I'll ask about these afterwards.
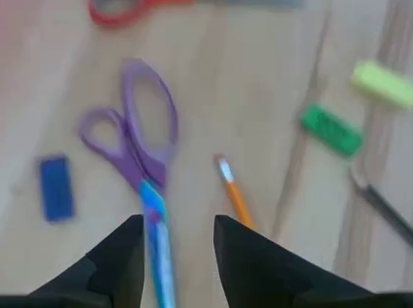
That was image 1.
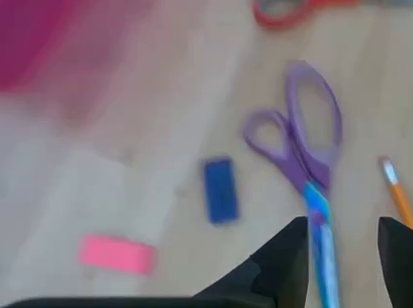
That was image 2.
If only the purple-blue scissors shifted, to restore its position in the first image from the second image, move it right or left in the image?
left
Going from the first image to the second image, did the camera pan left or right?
left
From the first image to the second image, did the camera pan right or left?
left
